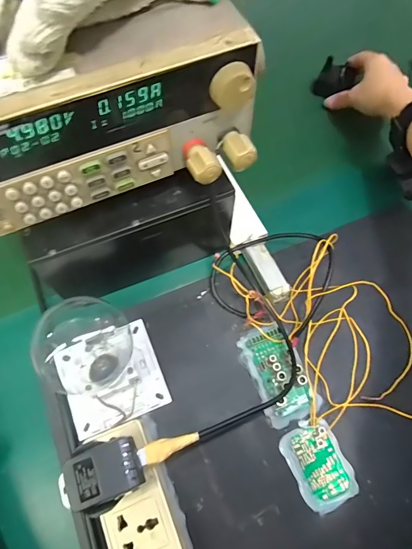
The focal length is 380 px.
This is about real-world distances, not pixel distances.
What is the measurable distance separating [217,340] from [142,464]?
146 millimetres

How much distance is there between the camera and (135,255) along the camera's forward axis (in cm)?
40.6

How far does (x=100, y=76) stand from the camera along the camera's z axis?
23.0 centimetres

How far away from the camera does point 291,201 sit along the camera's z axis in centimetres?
54.9

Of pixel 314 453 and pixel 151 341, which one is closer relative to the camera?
pixel 314 453

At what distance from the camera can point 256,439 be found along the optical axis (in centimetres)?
33.4

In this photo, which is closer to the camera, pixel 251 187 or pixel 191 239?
pixel 191 239

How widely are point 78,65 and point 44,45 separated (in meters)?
0.030

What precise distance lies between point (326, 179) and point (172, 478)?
0.403 metres

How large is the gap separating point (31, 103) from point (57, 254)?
118 millimetres

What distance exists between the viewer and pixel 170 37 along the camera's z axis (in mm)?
249

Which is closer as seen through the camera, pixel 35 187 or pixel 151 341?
pixel 35 187

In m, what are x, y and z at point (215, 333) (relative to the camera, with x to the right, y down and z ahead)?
(0.009, 0.061, 0.380)

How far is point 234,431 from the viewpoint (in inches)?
13.28

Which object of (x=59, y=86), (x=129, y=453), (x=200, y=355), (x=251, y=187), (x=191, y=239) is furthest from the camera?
(x=251, y=187)

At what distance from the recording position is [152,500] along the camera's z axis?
0.289 metres

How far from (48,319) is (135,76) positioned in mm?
165

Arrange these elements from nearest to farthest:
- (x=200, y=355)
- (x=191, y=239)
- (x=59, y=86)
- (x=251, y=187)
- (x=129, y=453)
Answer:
(x=59, y=86)
(x=129, y=453)
(x=200, y=355)
(x=191, y=239)
(x=251, y=187)

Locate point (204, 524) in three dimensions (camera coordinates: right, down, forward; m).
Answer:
(-0.001, 0.210, 0.305)

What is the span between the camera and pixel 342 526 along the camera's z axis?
304 millimetres

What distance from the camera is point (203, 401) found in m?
0.352

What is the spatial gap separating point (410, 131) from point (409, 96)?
0.127ft

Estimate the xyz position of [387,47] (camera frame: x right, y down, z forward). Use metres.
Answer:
(0.366, -0.458, 0.780)
